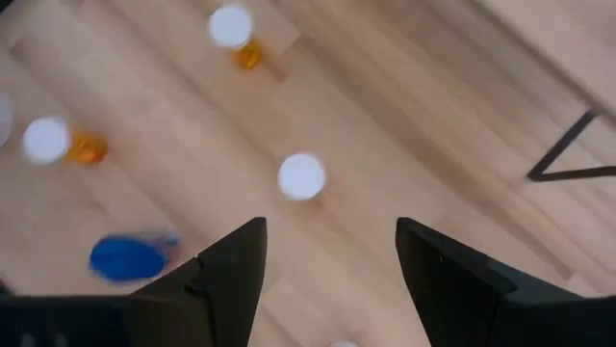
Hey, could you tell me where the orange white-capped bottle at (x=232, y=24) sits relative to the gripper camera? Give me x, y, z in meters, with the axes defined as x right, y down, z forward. -0.074, -0.153, 0.317
